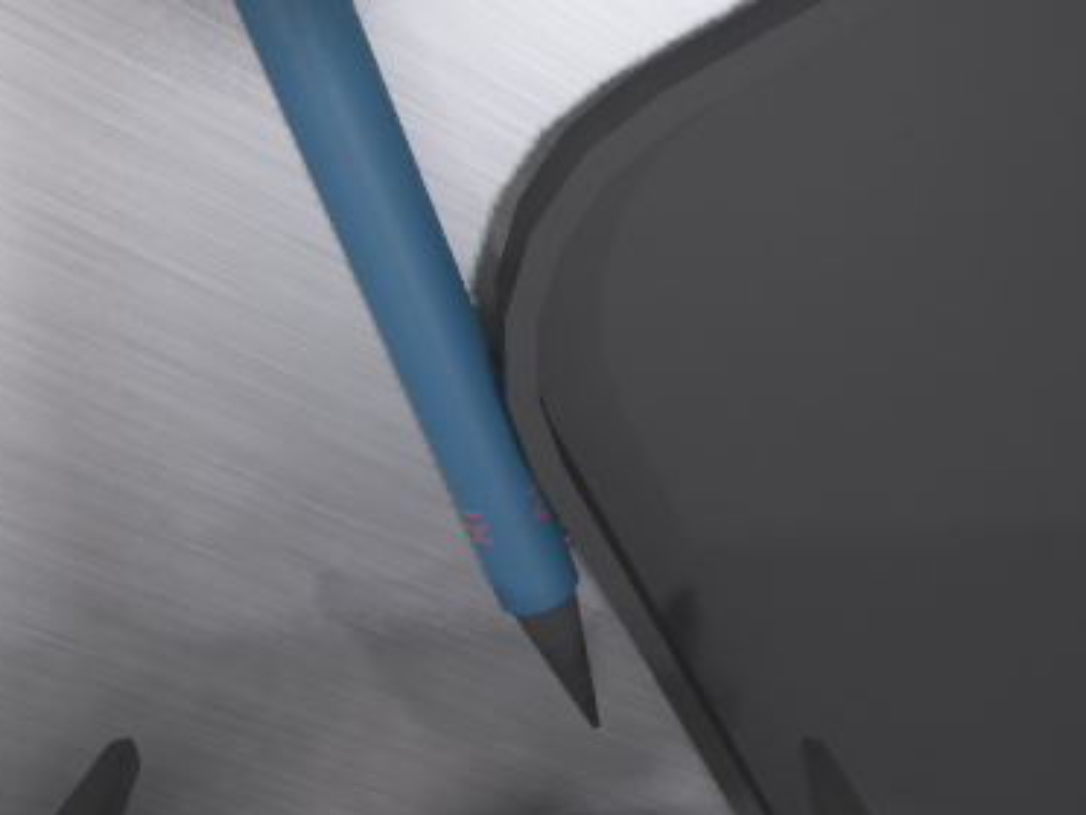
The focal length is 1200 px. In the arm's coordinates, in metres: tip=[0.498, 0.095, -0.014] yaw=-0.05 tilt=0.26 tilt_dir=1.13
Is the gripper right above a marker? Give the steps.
Marker: pixel (389, 235)
Spot straight below the gripper: (456, 590)
Offset right in the image ≈ -0.007 m
Offset up in the image ≈ 0.055 m
Image right, in the arm's axes = (cos(yaw), sin(yaw)) = (cos(-0.05), sin(-0.05)) = (0.999, -0.050)
Image up, in the arm's axes = (-sin(yaw), cos(yaw)) = (0.050, 0.999)
Move = offset right · image right + offset up · image up = -0.007 · (0.999, -0.050) + 0.055 · (0.050, 0.999) = (-0.004, 0.055) m
Target = tip + move = (0.498, 0.095) + (-0.004, 0.055) = (0.494, 0.150) m
Distance to move = √((-0.004)² + 0.055²) = 0.055 m
Lined up (within 0.02 m)? 0.055 ≥ 0.02, so no
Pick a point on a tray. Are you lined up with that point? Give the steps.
Tray: pixel (1069, 463)
Spot straight below the gripper: (456, 590)
Offset right in the image ≈ 0.088 m
Offset up in the image ≈ 0.017 m
Image right, in the arm's axes = (cos(yaw), sin(yaw)) = (cos(-0.05), sin(-0.05)) = (0.999, -0.050)
Image up, in the arm's axes = (-sin(yaw), cos(yaw)) = (0.050, 0.999)
Move = offset right · image right + offset up · image up = 0.088 · (0.999, -0.050) + 0.017 · (0.050, 0.999) = (0.089, 0.013) m
Target = tip + move = (0.498, 0.095) + (0.089, 0.013) = (0.587, 0.108) m
Distance to move = √(0.089² + 0.013²) = 0.090 m
Lined up (within 0.02 m)? 0.090 ≥ 0.02, so no
